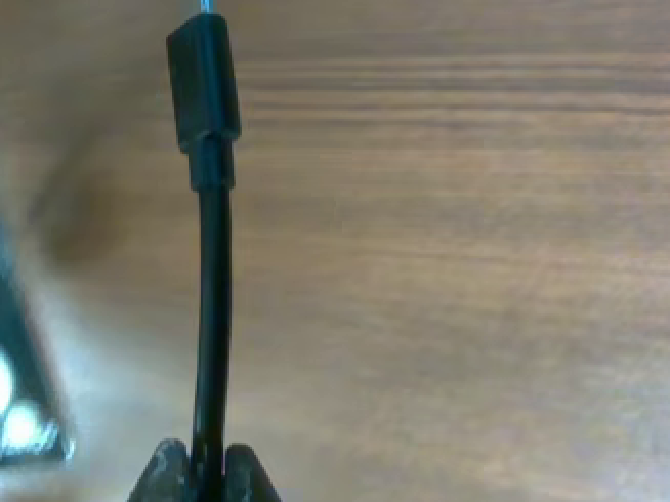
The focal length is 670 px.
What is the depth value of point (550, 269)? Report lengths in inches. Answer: 13.5in
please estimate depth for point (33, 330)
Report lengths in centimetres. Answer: 26.8cm
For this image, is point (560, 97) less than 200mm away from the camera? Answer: no
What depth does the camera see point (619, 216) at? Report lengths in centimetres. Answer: 33.4cm
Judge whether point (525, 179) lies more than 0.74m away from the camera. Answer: no
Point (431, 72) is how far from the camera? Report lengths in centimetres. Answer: 36.0cm
